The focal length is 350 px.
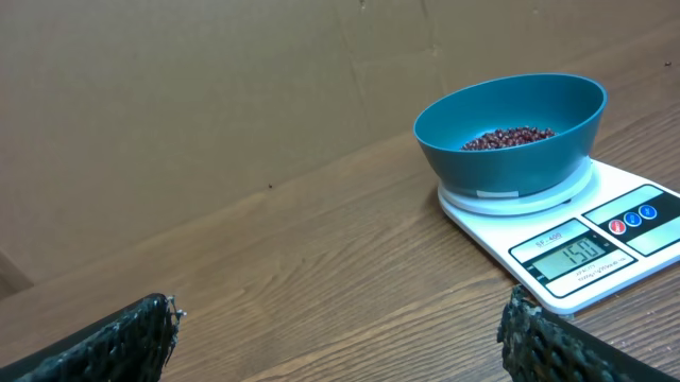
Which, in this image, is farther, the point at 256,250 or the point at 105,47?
the point at 105,47

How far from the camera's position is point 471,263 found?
1.033 ft

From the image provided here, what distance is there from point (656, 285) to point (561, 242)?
0.206ft

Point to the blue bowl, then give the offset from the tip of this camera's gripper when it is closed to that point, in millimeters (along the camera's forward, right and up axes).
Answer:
(510, 132), offset (289, 190, 101)

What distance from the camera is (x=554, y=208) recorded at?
0.995 feet

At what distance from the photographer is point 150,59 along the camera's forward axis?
0.504m

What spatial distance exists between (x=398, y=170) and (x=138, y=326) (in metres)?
0.451

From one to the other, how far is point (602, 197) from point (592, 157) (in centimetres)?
11.0

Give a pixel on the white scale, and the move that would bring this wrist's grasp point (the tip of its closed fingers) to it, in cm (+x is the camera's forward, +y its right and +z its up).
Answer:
(579, 239), offset (17.9, 19.1, -0.4)

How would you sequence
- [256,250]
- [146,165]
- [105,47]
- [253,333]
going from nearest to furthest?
[253,333]
[256,250]
[105,47]
[146,165]

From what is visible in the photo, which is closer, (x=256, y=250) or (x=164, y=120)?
(x=256, y=250)

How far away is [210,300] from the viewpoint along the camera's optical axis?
0.399 m

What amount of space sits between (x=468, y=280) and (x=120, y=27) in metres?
0.553

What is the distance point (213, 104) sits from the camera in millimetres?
548

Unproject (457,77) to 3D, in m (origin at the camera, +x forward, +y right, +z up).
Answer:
(0.617, 0.207, 0.206)

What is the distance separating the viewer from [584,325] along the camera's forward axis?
236mm

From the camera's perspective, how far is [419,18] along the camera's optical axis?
0.562 m

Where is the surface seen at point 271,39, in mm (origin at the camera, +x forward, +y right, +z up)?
(528, -108, 235)

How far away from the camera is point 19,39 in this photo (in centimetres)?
46.1
